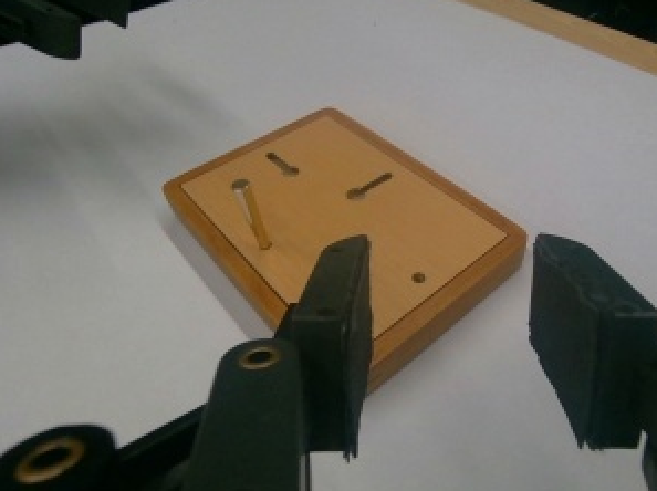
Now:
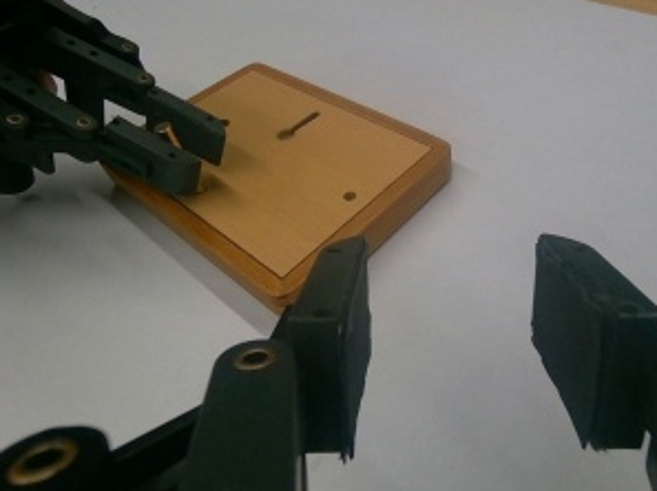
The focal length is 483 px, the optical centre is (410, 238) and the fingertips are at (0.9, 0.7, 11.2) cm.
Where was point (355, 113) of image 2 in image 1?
[429, 181]
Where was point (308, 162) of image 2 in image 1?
[377, 230]
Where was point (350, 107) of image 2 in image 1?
[425, 173]
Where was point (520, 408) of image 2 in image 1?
out of view
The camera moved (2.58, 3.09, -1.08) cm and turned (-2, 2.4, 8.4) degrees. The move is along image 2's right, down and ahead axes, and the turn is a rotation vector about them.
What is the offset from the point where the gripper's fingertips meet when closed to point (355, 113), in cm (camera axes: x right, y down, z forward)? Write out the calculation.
Same point in image 1: (429, 181)
Lens distortion: small
Corrected for the turn = (429, 181) rotated by (2, -2.4, -8.4) degrees = (399, 163)
Disparity in y = 163 - 113 = 50 px
Pixels from centre = 163 - 238 = -75 px
Depth = (focal length * move down - pixels from centre * move ahead) / disparity = (483 * 3.09 - (-75) * (-1.08)) / 50 = (1492.47 - 81) / 50 = 1411.47 / 50 = 28.2 cm
Right of the camera = (x - centre x) * depth / focal length = (355 - 410) * 28.2 / 483 = -3.2 cm
Down from the camera = (y - centre y) * depth / focal length = (113 - 238) * 28.2 / 483 = -7.3 cm
Offset = (right, down, depth) - fingertips = (-3.2, -7.3, 28.2) - (0.9, 0.7, 11.2) = (-4.1, -8.0, 17.0) cm
If I closed now, would that point be between the fingertips? no
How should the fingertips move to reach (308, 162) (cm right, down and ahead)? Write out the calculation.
Same point in image 1: (377, 230)
Lens distortion: small
Corrected for the turn = (377, 230) rotated by (2, -2.4, -8.4) degrees = (355, 220)
Disparity in y = 220 - 162 = 58 px
Pixels from centre = 220 - 238 = -18 px
Depth = (focal length * move down - pixels from centre * move ahead) / disparity = (483 * 3.09 - (-18) * (-1.08)) / 58 = (1492.47 - 19.44) / 58 = 1473.03 / 58 = 25.4 cm
Right of the camera = (x - centre x) * depth / focal length = (308 - 410) * 25.4 / 483 = -5.4 cm
Down from the camera = (y - centre y) * depth / focal length = (162 - 238) * 25.4 / 483 = -4.0 cm
Offset = (right, down, depth) - fingertips = (-5.4, -4.0, 25.4) - (0.9, 0.7, 11.2) = (-6.3, -4.7, 14.2) cm
If I closed now, would that point be between the fingertips? no
